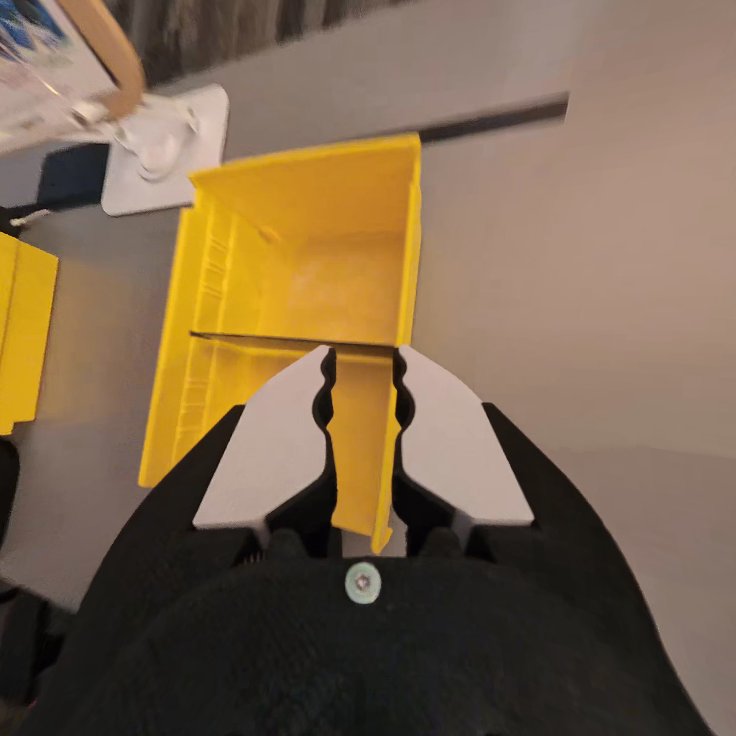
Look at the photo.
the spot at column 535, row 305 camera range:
27.5 centimeters
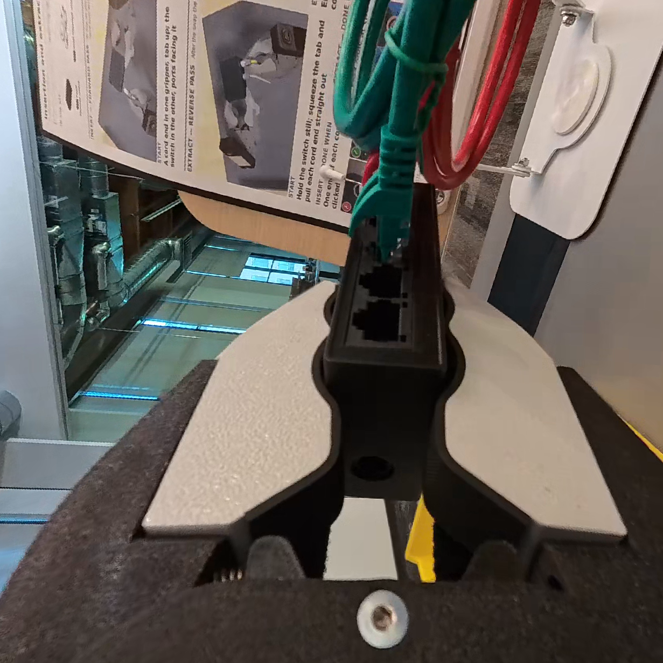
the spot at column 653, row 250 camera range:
26.2 centimeters
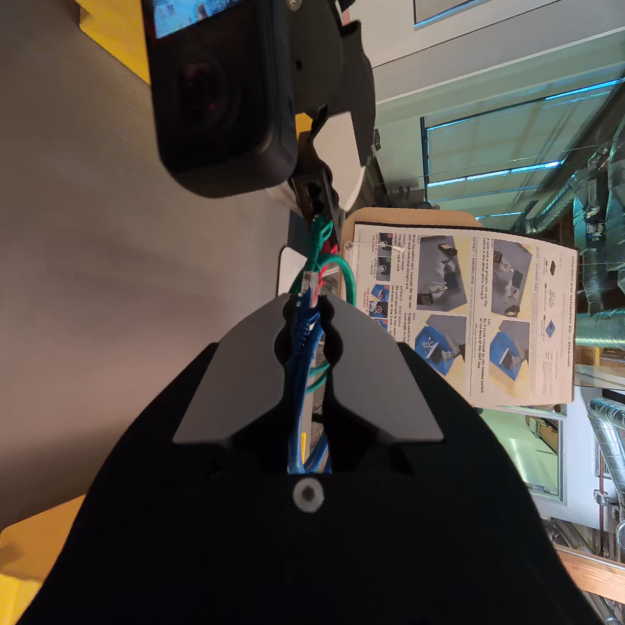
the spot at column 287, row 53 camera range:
8.5 centimeters
